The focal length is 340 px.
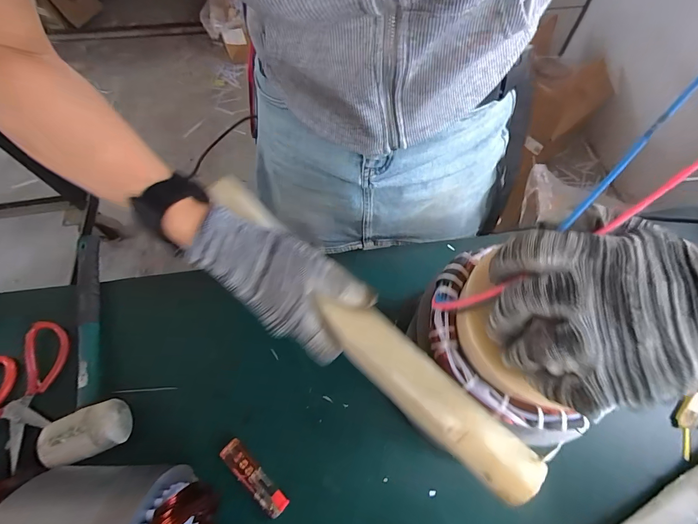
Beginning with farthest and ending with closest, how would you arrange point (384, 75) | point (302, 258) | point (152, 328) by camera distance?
point (152, 328) → point (384, 75) → point (302, 258)

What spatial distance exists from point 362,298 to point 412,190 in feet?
0.88

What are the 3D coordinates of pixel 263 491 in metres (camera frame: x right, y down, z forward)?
(-0.087, 0.233, 0.348)

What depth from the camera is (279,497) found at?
1.128 ft

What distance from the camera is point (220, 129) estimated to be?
1.60 m

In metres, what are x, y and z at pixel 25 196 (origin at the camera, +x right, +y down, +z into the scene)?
(-1.217, -0.244, 1.291)

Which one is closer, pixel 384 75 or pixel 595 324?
pixel 595 324

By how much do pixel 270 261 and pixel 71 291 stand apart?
0.37 meters

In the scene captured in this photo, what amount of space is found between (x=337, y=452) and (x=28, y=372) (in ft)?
1.20

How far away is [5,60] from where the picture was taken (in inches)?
9.52

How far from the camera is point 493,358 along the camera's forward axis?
0.708 feet

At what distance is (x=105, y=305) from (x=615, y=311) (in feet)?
1.70

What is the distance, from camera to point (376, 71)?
28.2 cm

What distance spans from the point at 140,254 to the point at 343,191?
1.13m

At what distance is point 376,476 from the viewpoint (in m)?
0.36

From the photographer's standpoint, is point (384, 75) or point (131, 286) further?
point (131, 286)

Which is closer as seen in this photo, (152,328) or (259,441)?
(259,441)

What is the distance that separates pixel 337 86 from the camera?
0.31 metres

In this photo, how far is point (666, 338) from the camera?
0.16 m

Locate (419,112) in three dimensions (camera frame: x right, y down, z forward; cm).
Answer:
(7.2, -15.2, 34.9)

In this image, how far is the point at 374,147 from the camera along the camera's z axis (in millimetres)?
385

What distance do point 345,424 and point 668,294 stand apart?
0.32 metres

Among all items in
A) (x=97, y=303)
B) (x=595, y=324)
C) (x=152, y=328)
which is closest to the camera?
(x=595, y=324)
